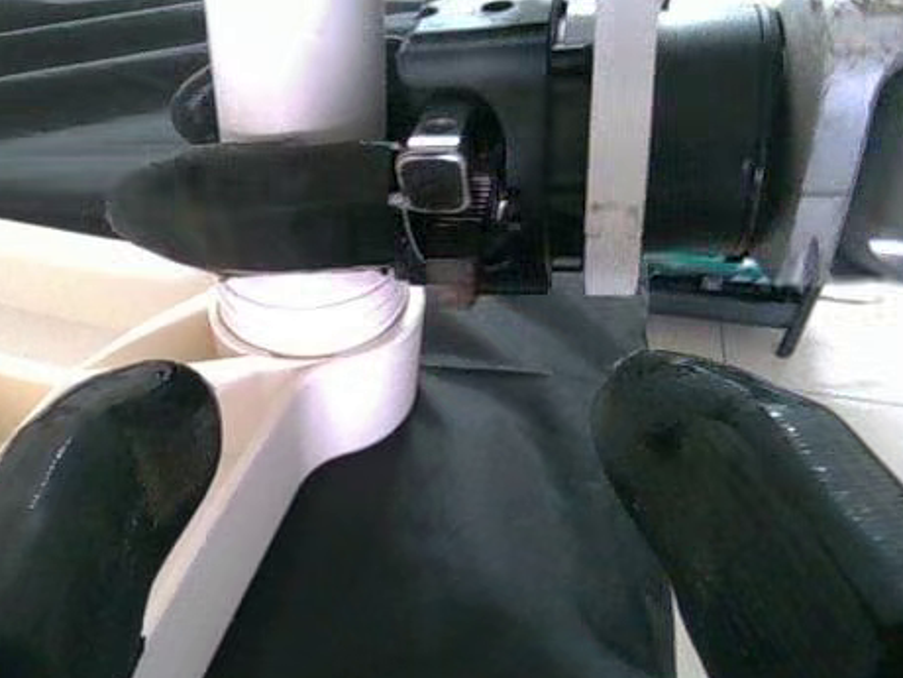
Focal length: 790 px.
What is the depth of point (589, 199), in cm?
14.0
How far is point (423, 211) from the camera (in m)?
0.144
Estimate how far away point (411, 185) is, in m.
0.140
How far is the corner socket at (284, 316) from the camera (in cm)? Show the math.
Actual size ≈ 5.3 cm
Edge pixels: (210, 320), (403, 310)
Size in the image = √((403 - 210)² + (320 - 310)²) = 193 px
Depth = focal length · actual size / size in the image = 790 · 5.3 / 193 = 21.7 cm
